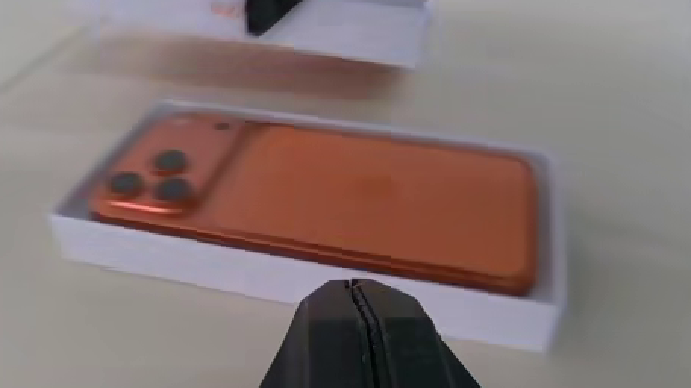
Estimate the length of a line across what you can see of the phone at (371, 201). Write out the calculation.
Physical size ≈ 15.7 cm
Edge pixels: (117, 161), (538, 228)
Apparent size = sqrt((538 - 117)^2 + (228 - 161)^2) = 426 px
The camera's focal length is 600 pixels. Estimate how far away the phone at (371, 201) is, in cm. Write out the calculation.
Depth = focal length * physical size / apparent size = 600 * 15.7 / 426 = 22.1 cm
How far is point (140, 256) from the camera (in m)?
0.215
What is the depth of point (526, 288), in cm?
18.1
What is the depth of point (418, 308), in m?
0.079
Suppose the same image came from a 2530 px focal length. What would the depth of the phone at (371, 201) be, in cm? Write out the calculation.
Depth = focal length * physical size / apparent size = 2530 * 15.7 / 426 = 93.2 cm
